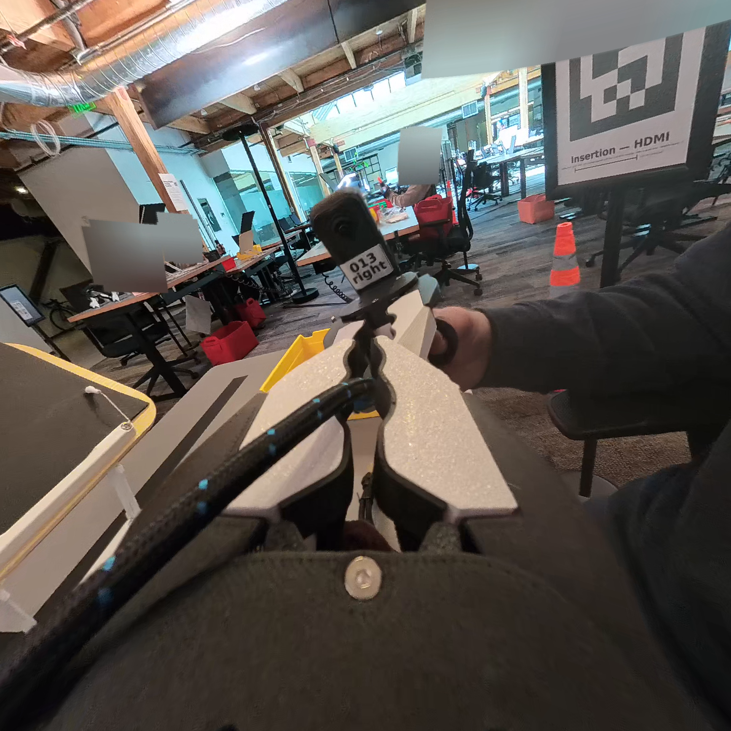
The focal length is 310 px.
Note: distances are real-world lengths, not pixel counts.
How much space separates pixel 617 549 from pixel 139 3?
532.1 centimetres

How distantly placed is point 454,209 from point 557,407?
2817mm

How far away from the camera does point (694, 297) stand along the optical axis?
0.904ft

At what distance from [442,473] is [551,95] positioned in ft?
2.503

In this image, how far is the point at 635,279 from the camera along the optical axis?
0.316m

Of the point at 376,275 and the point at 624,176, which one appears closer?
the point at 376,275

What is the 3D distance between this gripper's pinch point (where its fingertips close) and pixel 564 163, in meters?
0.685

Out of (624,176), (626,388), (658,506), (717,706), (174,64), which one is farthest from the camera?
(174,64)

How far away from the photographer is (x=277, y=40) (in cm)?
329.2

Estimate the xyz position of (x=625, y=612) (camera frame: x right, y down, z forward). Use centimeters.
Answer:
(4.1, 3.9, 4.8)

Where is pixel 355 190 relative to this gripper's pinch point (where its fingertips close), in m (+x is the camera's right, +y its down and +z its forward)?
(-0.008, -0.123, 0.090)

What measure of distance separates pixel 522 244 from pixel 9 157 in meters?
7.733

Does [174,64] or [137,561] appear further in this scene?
[174,64]

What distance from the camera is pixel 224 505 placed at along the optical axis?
6.3 cm

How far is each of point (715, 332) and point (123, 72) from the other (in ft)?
16.191

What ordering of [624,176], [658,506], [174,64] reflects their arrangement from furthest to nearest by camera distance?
[174,64] → [624,176] → [658,506]

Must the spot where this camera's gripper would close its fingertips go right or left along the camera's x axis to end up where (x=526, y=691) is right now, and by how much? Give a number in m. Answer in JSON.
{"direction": "right", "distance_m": 0.020}

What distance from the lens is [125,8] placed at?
3.094 metres

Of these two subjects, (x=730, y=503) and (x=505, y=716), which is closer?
(x=505, y=716)

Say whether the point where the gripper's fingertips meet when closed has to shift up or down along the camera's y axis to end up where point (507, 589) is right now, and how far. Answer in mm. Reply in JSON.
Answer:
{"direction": "down", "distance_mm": 45}

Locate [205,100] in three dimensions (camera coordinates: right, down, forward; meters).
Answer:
(-1.916, -3.166, 3.662)

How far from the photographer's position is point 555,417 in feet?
1.167

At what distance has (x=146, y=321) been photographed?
113.44 inches

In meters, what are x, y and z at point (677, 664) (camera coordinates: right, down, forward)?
(0.213, 0.204, 0.210)

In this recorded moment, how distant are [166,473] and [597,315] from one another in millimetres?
721

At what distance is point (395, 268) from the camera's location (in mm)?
272

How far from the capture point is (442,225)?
7.672ft
